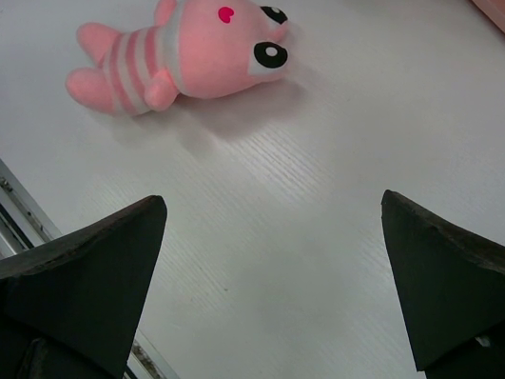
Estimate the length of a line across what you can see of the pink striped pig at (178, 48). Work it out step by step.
Actual span ≈ 19.8 cm
Opposite edges: (68, 74), (287, 24)
Span in pixels = √((287 − 68)² + (74 − 24)²) = 225 px
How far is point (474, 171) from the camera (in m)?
0.33
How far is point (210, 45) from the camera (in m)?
0.30
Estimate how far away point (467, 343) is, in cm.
7.9
